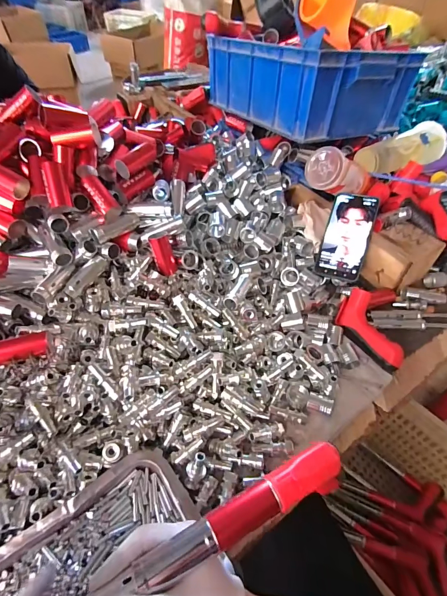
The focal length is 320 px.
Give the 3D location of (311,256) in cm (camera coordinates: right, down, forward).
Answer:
(15.7, -7.4, 57.3)

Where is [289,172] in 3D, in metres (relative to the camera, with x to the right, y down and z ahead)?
(0.135, -0.256, 0.656)

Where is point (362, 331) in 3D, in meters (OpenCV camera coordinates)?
(0.216, 0.052, 0.498)

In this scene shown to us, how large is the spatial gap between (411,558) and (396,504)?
0.109m

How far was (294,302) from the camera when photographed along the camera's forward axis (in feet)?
1.666

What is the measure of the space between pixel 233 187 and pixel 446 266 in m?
0.414

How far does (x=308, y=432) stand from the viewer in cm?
43.4

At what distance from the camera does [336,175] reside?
52.6 cm

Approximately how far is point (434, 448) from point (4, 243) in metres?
0.979

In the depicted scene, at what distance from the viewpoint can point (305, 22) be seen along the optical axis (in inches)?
22.58

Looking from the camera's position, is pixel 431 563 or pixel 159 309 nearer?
pixel 159 309

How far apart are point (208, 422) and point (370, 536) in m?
0.647

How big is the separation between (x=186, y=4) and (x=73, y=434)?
2.639m

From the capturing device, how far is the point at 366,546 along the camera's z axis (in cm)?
73.8

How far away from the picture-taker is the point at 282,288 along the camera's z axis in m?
0.555

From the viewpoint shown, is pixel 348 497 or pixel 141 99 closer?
pixel 348 497

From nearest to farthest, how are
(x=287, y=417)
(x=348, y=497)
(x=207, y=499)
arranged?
(x=207, y=499), (x=287, y=417), (x=348, y=497)

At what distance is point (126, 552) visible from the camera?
25.9cm

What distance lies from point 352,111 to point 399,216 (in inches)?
9.10

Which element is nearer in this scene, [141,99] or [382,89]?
[382,89]

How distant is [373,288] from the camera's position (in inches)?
22.93

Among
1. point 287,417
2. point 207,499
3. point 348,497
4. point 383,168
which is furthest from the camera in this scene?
point 348,497

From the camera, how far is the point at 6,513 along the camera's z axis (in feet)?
1.078
